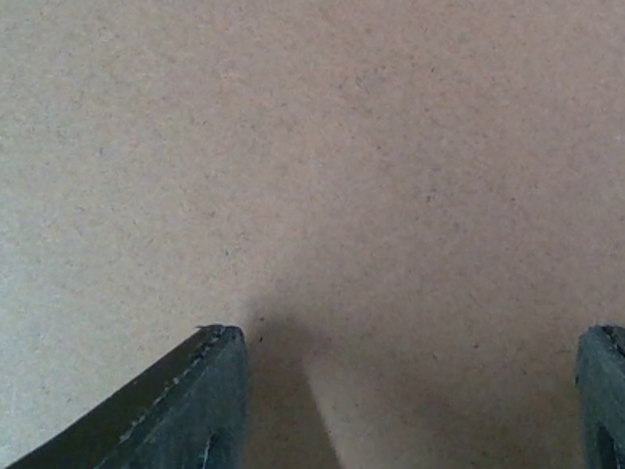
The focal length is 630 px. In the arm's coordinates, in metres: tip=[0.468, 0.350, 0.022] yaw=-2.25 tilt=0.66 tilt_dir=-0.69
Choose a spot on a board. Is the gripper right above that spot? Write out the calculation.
Board: pixel (378, 52)
Spot straight below the gripper: (411, 356)
Gap right in the image ≈ -0.007 m
Gap up in the image ≈ 0.052 m
Image right, in the arm's axes = (cos(yaw), sin(yaw)) = (cos(-2.25), sin(-2.25)) = (-0.628, -0.778)
Image up, in the arm's axes = (-sin(yaw), cos(yaw)) = (0.778, -0.628)
Move = gap right × image right + gap up × image up = -0.007 × (-0.628, -0.778) + 0.052 × (0.778, -0.628) = (0.045, -0.027) m
New position = tip + move = (0.468, 0.350) + (0.045, -0.027) = (0.513, 0.323) m
Distance to move = √(0.045² + (-0.027)²) = 0.052 m
Lined up (within 0.02 m)? 0.052 ≥ 0.02, so no
